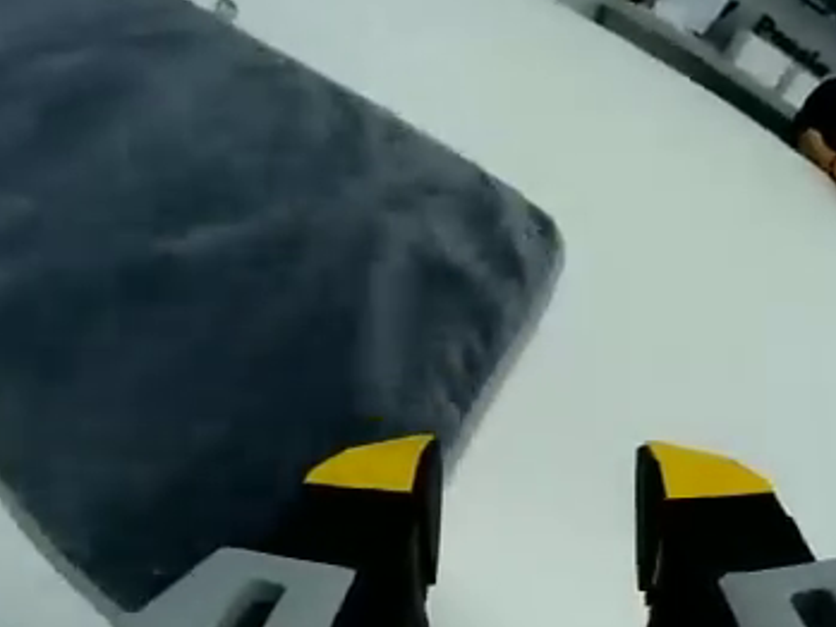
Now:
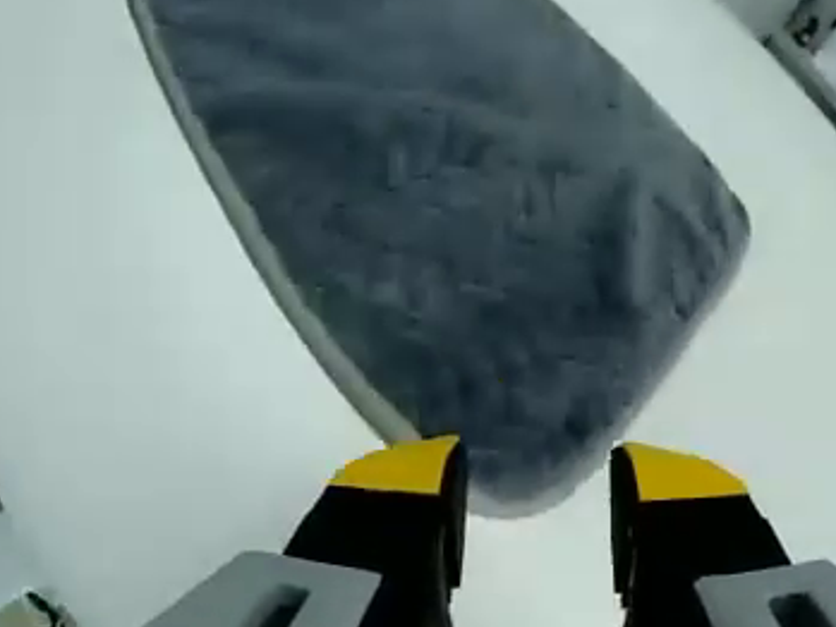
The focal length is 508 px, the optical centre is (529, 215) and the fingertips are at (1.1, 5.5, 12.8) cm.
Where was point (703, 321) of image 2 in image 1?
[512, 365]
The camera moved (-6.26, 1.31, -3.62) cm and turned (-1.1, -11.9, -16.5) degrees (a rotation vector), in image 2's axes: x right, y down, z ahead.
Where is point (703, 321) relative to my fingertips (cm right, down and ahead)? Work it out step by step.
Same point in image 1: (512, 365)
Lens distortion: too large to triangulate
Depth by eye ~ 28.3 cm
Right of the camera ~ 10.3 cm
Down from the camera ~ 6.3 cm
From the fingertips = (right, down, depth) - fingertips = (10.3, 6.3, 28.3) - (1.1, 5.5, 12.8) = (9.2, 0.8, 15.5) cm
Between the fingers? no
